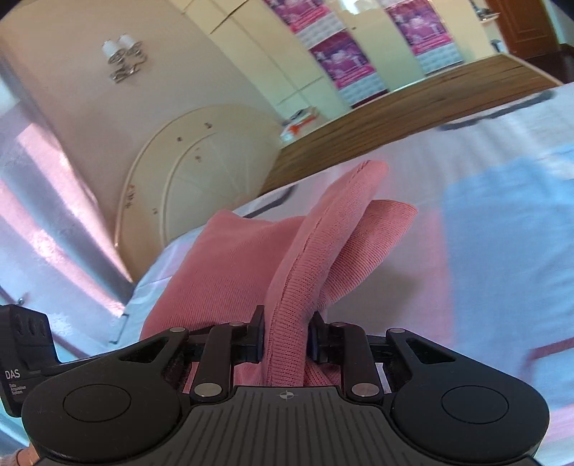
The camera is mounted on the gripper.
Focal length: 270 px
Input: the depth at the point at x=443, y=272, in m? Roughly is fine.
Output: It's 0.23 m away.
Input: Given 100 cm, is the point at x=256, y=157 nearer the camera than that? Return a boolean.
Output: False
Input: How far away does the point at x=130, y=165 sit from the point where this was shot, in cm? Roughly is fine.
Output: 114 cm, roughly.
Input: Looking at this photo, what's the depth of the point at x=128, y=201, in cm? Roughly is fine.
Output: Maybe 106 cm.
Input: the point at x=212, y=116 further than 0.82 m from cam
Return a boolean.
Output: True
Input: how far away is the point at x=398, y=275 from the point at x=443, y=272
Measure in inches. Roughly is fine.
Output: About 2 in, straight-line.
